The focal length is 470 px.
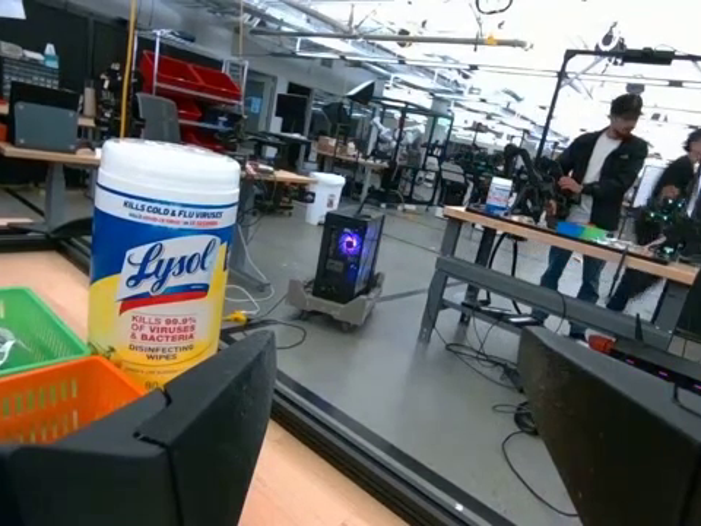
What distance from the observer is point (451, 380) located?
241.7cm

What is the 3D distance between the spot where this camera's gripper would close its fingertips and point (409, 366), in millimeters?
2450

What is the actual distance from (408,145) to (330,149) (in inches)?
32.88

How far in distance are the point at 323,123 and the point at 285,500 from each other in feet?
16.314

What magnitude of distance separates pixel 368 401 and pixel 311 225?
2.983 metres

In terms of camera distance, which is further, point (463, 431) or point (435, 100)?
point (435, 100)

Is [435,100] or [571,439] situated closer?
[571,439]

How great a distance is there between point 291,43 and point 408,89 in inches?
53.40

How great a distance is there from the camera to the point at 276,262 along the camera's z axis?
141.94 inches

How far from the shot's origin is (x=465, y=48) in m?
4.780

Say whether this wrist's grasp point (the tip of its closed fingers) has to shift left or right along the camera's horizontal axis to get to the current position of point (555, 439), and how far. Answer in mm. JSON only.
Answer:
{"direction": "right", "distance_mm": 29}

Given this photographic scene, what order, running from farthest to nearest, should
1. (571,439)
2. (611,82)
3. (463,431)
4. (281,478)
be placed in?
(611,82) → (463,431) → (281,478) → (571,439)

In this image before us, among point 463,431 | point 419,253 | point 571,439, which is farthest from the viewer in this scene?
point 419,253

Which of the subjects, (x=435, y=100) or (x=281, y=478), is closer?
(x=281, y=478)

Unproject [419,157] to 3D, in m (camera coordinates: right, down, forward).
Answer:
(0.730, -1.119, 5.009)

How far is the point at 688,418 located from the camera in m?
0.063

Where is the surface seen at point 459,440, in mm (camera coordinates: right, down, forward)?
(445, 727, 1930)

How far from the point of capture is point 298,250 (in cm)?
401.1

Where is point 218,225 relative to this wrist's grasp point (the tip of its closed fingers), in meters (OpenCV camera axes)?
(-0.110, -0.047, 0.247)

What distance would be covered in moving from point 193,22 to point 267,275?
302.5 centimetres

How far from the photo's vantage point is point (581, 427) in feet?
0.267

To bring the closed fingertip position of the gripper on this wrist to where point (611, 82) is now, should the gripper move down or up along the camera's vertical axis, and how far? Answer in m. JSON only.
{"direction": "up", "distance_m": 1.405}

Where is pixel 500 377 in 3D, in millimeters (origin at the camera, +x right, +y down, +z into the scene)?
(805, 618, 2543)

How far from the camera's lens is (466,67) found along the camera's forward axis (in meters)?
4.761

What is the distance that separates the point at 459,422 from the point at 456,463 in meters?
0.283

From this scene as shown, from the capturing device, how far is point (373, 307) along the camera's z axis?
314.0cm

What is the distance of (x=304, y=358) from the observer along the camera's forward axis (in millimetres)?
2331
